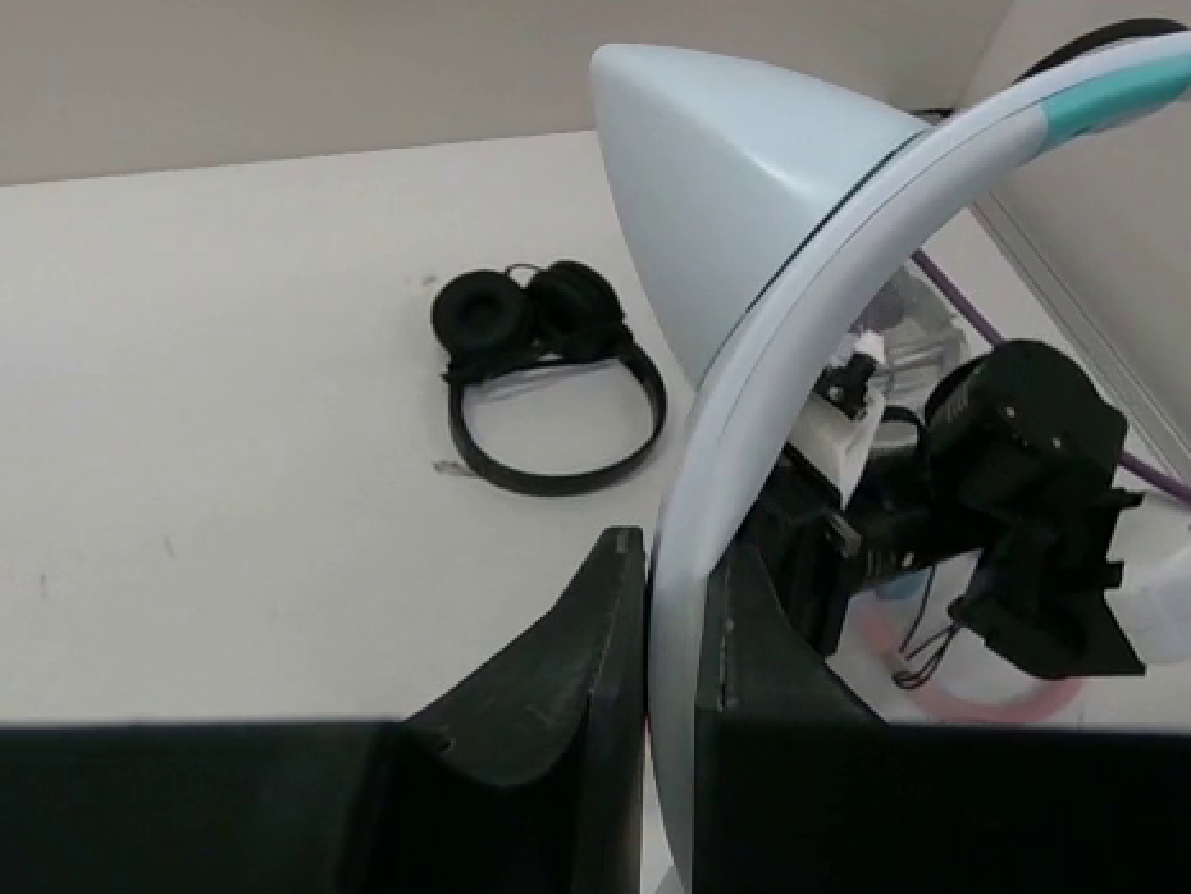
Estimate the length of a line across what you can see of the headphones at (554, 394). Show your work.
True size ≈ 15.8 cm
Edge pixels: (534, 276), (572, 495)
Size in pixels = √((572 − 534)² + (495 − 276)²) = 222 px
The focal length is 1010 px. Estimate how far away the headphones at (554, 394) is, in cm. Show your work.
Distance from the camera = focal length × true size / size in pixels = 1010 × 15.8 / 222 = 71.9 cm
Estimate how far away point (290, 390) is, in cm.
66.1
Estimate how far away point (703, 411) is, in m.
0.128
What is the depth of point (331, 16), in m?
0.689
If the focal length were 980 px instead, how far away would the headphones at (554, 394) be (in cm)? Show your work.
Distance from the camera = focal length × true size / size in pixels = 980 × 15.8 / 222 = 69.7 cm
